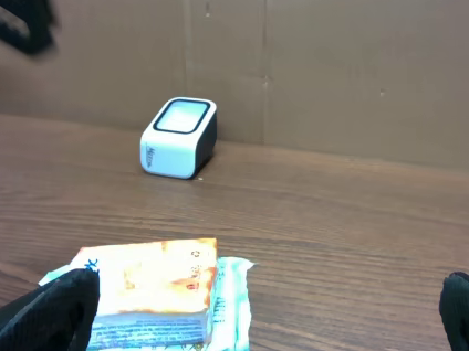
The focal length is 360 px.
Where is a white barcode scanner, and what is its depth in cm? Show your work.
Pixel: (178, 136)
Edges: (143, 132), (215, 142)
Size in pixels = √((215 − 143)² + (142 − 132)²) = 73 px
Real size ≈ 10.9 cm
Depth = focal length × real size ÷ size in pixels = 360 × 10.9 ÷ 73 = 53.8 cm
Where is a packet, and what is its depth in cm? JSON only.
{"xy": [159, 289], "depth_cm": 16.4}
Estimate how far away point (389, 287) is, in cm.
34.9
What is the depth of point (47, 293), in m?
0.08
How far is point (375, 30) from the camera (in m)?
0.54
